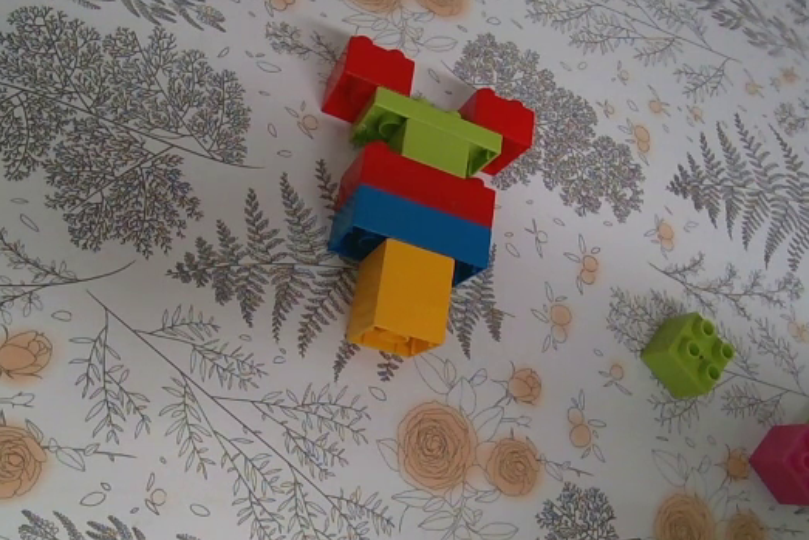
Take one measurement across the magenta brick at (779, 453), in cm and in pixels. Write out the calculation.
Real size ≈ 4.2 cm
Endpoints: (779, 426), (779, 503)
Size in pixels = 503 − 426 = 77 px
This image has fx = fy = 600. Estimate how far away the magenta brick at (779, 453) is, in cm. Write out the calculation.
Depth = focal length × real size / size in pixels = 600 × 4.2 / 77 = 32.7 cm
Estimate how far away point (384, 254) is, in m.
0.24
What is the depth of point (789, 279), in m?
0.37
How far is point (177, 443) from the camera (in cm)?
23.7
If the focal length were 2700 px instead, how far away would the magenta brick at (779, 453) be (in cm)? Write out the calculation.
Depth = focal length × real size / size in pixels = 2700 × 4.2 / 77 = 147.3 cm
